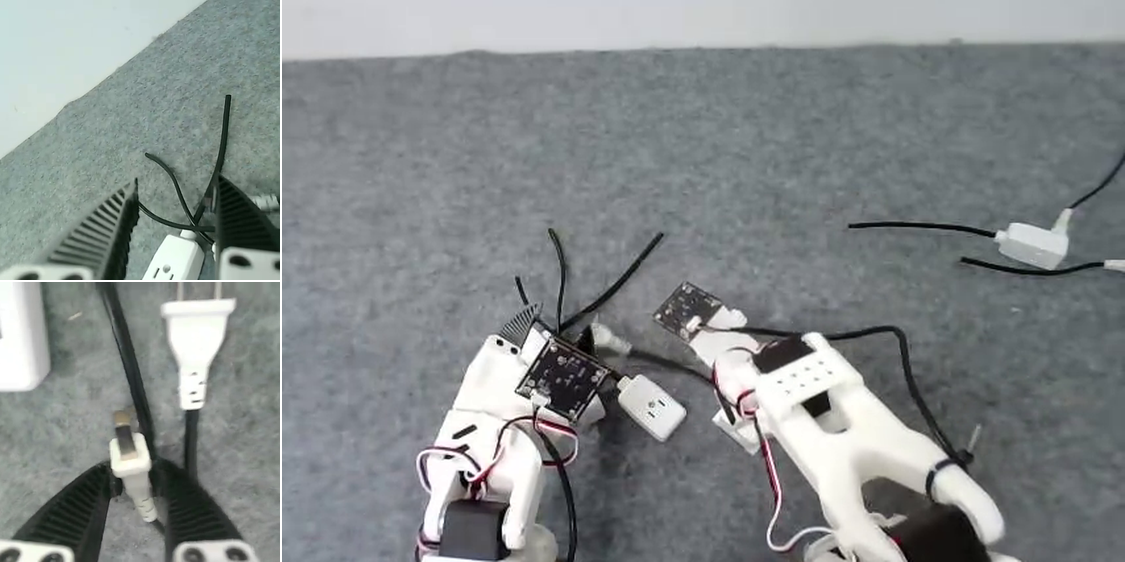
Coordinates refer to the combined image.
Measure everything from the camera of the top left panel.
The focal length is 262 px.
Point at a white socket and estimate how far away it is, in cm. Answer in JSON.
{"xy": [173, 261], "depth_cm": 17.5}
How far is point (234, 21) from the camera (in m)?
0.343
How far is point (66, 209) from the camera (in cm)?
29.5
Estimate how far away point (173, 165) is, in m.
0.253
